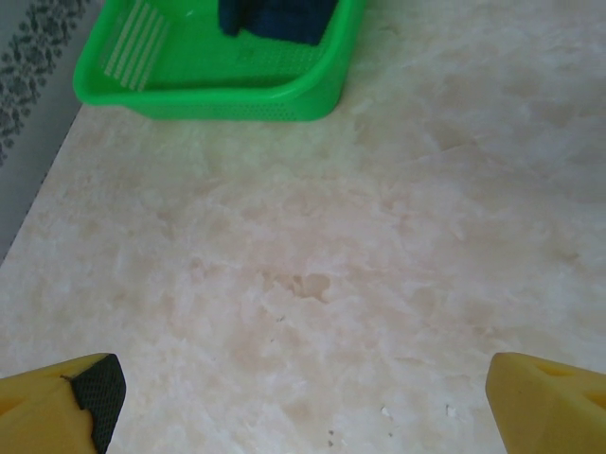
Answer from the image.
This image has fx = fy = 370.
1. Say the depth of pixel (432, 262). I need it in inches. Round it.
~13in
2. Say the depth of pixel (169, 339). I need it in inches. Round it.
~16in
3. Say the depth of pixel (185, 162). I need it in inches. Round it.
~19in
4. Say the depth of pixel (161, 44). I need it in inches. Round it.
~22in
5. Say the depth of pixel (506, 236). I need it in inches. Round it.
~12in
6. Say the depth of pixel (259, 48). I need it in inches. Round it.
~20in
